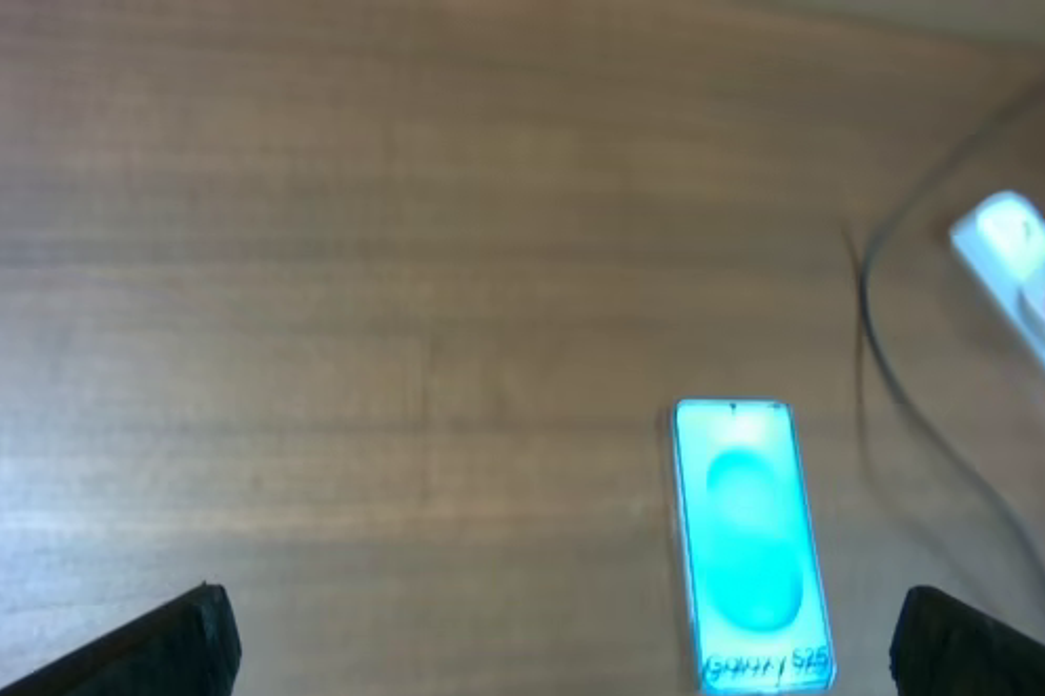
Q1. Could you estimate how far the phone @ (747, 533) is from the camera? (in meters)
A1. 0.352 meters

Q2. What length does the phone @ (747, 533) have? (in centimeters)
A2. 14.9 centimeters

